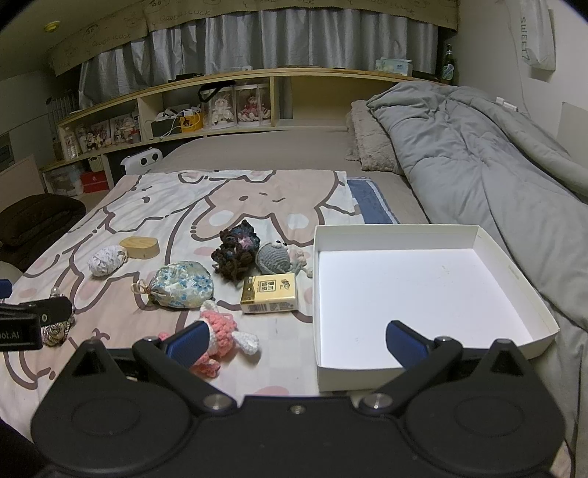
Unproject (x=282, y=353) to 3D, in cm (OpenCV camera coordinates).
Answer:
(-2.1, 11.7, 30.6)

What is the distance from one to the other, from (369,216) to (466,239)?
8.10 inches

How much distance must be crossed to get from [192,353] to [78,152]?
194.9 cm

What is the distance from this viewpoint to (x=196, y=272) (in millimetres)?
383

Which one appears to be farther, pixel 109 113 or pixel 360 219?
pixel 109 113

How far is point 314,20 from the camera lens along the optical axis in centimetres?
107.0

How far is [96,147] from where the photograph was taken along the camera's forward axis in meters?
1.25

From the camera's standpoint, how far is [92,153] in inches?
48.04

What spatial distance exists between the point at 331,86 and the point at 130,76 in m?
1.29

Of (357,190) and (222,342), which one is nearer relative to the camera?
(222,342)

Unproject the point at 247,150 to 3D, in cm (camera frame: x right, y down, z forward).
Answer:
(-20.2, -39.0, 97.0)

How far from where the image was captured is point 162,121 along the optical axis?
1.20 m

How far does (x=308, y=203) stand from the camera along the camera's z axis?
1.981 ft

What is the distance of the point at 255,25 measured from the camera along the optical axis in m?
1.10

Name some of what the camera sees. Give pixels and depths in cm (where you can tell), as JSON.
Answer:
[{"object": "pink doll", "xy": [221, 331], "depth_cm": 28.5}, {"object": "empty white box", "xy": [544, 313]}, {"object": "yellow pack", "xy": [270, 292], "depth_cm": 35.8}]

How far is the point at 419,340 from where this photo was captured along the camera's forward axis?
9.6 centimetres

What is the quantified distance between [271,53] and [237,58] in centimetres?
19.4

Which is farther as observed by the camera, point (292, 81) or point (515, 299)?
point (292, 81)
